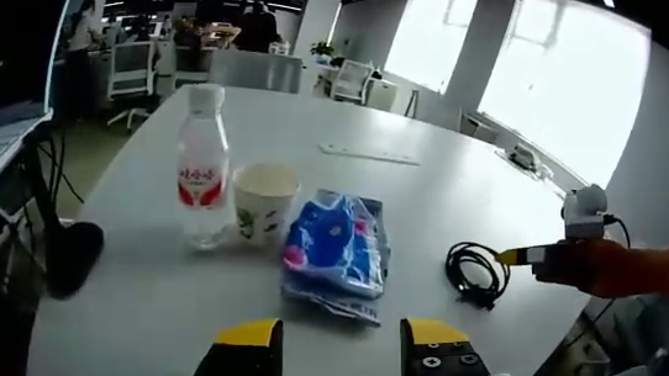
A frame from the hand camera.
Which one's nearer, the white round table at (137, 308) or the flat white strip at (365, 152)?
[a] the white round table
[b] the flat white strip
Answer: a
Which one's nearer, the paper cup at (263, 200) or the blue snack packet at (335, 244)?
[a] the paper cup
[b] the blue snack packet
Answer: a
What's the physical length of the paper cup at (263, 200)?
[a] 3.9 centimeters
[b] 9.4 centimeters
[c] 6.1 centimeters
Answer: b
